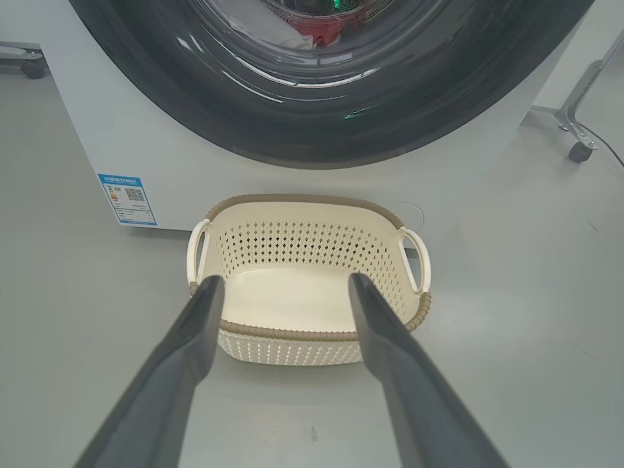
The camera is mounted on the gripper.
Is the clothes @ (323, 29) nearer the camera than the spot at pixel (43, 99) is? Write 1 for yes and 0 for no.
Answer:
1
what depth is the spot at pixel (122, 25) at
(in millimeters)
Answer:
218 millimeters.
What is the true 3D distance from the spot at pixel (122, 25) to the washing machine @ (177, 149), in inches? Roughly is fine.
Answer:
5 inches.
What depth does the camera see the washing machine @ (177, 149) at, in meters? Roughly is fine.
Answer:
0.34 meters.
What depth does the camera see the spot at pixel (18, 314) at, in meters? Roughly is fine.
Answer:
0.35 meters.
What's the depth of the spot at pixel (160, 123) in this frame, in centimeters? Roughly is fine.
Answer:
31 centimeters.
